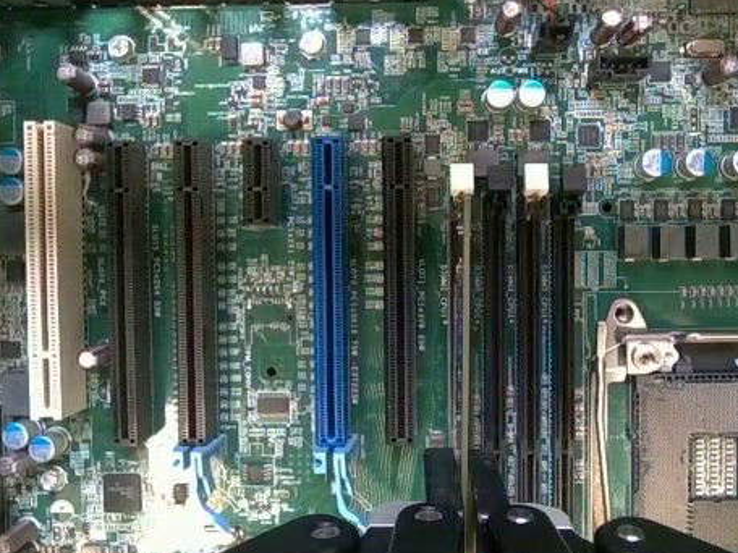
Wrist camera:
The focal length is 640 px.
The open processor socket at column 721, row 445 sits 185 millimetres from the camera.
The depth of the spot at pixel column 308, row 20 is 194 millimetres.
The spot at pixel column 638, row 29 is at a depth of 175 millimetres.
From the viewpoint of this photo, the spot at pixel column 564, row 209 is 177 millimetres away.
The spot at pixel column 665, row 70 and the open processor socket at column 721, row 445 sit about 115 millimetres from each other.
